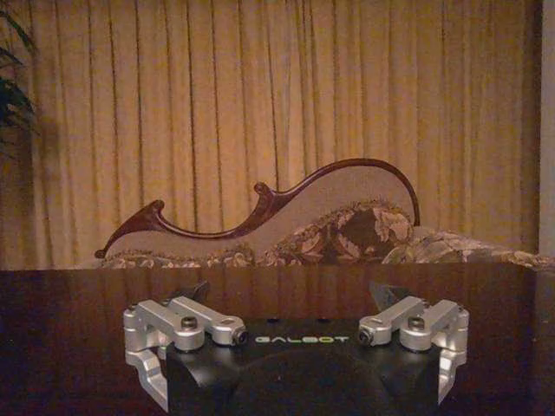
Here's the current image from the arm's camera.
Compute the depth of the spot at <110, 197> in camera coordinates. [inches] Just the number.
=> 93.1
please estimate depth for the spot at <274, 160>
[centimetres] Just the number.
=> 227.4
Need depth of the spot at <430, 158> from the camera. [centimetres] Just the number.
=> 227.1
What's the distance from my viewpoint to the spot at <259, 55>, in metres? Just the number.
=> 2.246
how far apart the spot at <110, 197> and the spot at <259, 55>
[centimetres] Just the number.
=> 141.4
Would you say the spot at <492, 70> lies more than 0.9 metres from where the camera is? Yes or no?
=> yes
